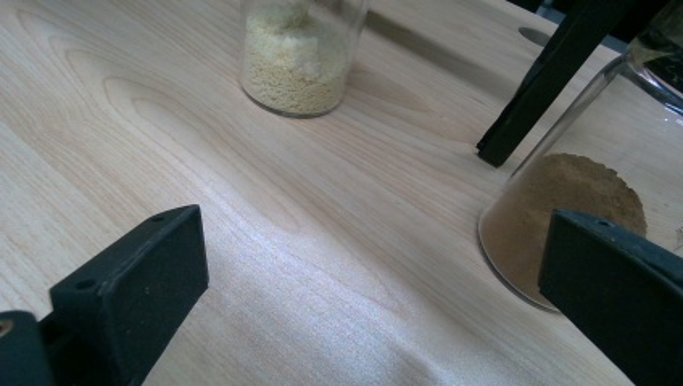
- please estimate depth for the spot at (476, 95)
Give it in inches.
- 9.7 inches.
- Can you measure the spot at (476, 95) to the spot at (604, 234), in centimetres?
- 19.6 centimetres.
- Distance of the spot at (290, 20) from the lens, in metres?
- 0.149 metres.
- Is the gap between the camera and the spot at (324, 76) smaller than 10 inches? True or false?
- True.
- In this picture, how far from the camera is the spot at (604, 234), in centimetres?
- 7.3 centimetres.
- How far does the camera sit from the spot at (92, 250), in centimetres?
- 11.3 centimetres.
